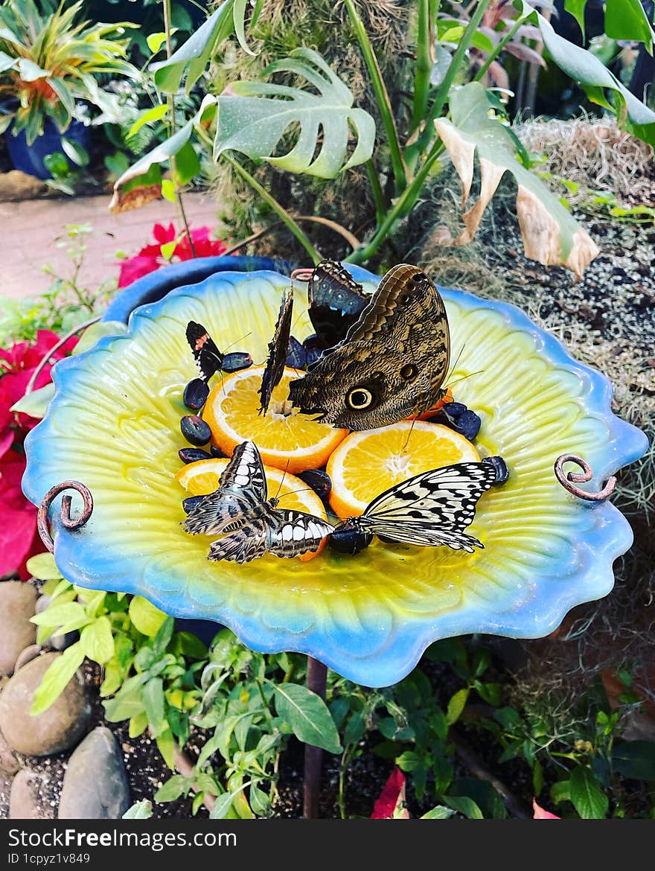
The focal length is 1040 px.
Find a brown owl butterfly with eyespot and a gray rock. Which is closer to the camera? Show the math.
Brown owl butterfly with eyespot: at (383, 357), depth: about 55.9 cm
Gray rock: at (95, 779), depth: about 79.8 cm
Depths: 55.9 < 79.8
Closer: brown owl butterfly with eyespot
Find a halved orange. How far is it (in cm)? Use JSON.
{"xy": [275, 478], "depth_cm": 55.6}
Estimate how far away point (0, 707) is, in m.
0.850
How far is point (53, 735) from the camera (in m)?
0.824
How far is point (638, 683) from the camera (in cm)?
79.7
